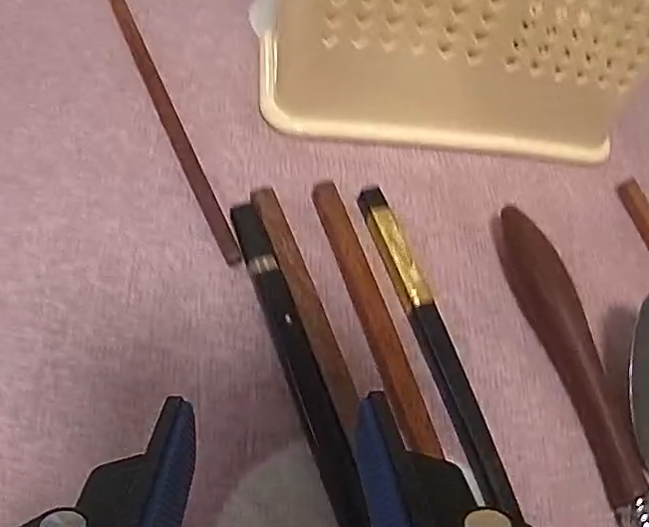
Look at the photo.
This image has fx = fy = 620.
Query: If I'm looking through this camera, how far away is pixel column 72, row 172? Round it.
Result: 0.17 meters
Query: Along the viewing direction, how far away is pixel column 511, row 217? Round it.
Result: 0.18 meters
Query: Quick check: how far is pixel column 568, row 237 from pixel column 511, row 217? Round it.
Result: 0.03 meters
